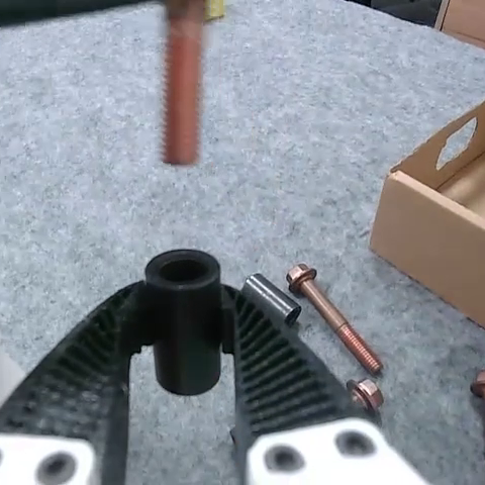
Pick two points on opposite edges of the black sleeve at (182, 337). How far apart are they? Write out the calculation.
Real span: about 4.2 cm
Endpoints: (179, 250), (184, 395)
Apparent span = sqrt((184 - 179)^2 + (395 - 250)^2) = 145 px
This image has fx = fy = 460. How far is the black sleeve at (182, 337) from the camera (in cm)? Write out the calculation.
Distance = focal length * real span / apparent span = 460 * 4.2 / 145 = 13.3 cm
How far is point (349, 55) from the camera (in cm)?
45.8
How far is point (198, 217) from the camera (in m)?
0.330
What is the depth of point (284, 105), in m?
0.413
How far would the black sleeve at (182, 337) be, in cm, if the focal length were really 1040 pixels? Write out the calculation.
Distance = focal length * real span / apparent span = 1040 * 4.2 / 145 = 30.1 cm
